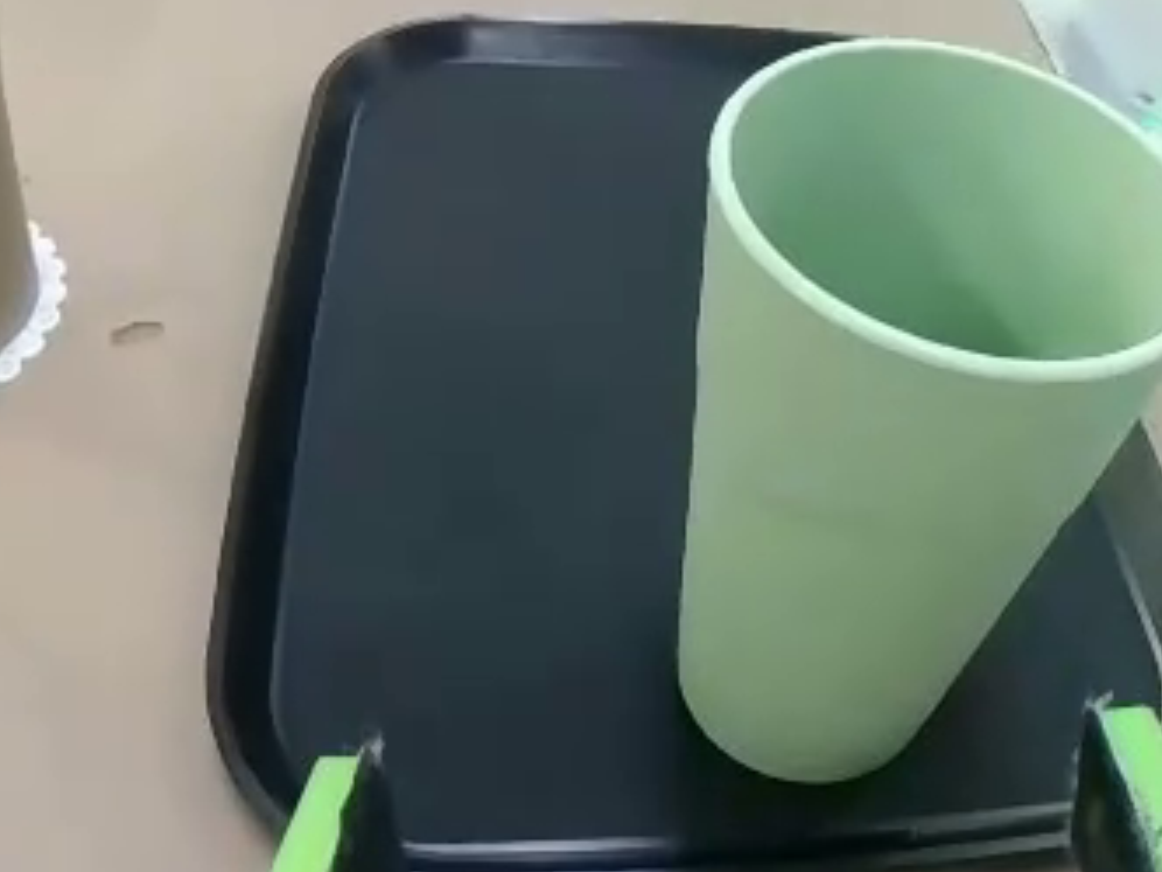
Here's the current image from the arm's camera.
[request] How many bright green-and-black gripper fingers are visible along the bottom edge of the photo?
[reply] Two gripper fingers are visible.
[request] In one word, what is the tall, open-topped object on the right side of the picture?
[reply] Cup
[request] Tell me the width of the mint cup located at (918, 407) in the real world. In cm, please.
[reply] Roughly 8 centimeters.
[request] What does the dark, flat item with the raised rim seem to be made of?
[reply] It seems to be made of plastic.
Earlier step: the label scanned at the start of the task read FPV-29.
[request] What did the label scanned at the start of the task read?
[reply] It read FPV-29.
